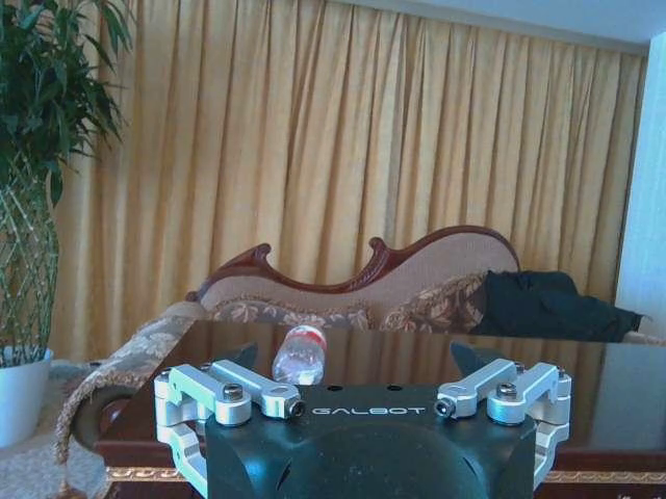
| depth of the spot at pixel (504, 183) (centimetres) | 271 |
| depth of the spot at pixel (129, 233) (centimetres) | 236 |
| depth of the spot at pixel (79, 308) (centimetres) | 234 |
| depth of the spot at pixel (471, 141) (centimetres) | 267 |
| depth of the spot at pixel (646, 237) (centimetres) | 226 |
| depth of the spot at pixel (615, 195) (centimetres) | 283 |
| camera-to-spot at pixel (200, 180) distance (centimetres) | 241 |
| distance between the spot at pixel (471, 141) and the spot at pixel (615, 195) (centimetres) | 112 |
